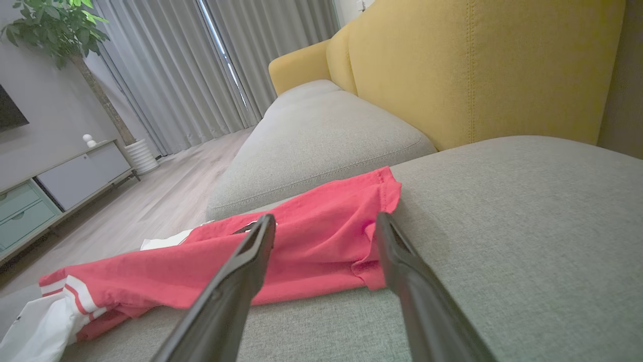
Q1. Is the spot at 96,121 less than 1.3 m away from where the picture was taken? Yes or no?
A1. no

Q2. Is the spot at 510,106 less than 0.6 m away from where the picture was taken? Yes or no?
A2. yes

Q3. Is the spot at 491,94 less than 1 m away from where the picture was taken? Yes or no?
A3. yes

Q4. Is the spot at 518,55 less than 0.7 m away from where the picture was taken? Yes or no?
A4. yes

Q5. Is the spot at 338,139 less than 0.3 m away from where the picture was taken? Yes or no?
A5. no

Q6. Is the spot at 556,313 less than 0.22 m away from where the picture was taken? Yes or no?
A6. yes

